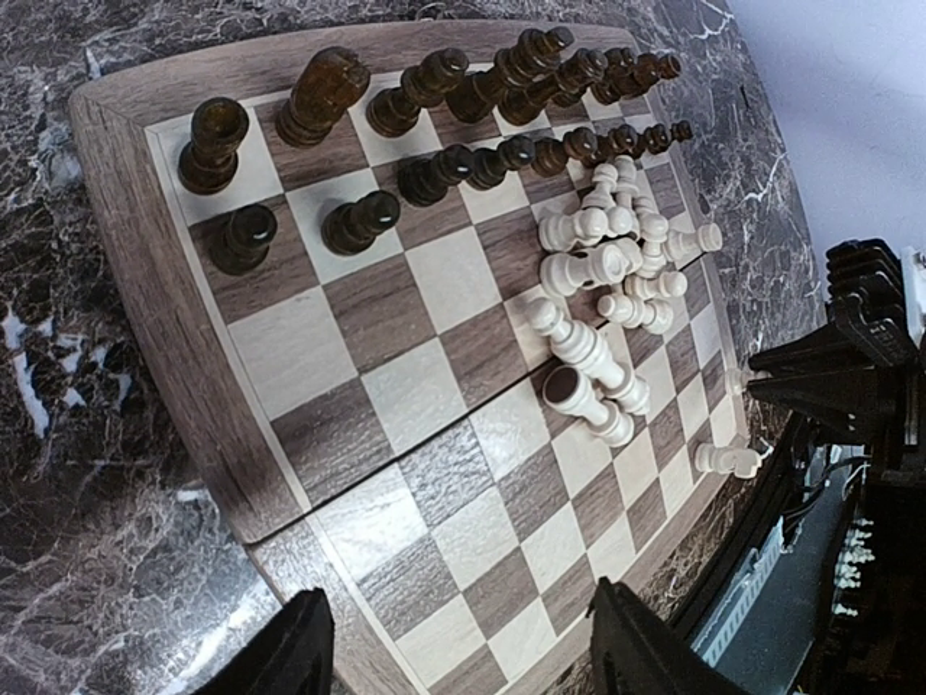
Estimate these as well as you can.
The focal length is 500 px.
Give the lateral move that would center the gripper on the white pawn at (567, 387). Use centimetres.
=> right: 4.0 cm
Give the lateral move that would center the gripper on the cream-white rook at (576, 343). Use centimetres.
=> right: 4.3 cm
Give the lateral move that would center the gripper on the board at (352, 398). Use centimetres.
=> left: 3.2 cm
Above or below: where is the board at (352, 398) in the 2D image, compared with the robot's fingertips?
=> above
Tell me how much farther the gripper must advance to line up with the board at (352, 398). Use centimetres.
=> about 6.5 cm
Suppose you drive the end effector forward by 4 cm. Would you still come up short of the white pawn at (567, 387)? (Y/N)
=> Y
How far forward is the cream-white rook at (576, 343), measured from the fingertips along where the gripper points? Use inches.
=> about 4.0 in
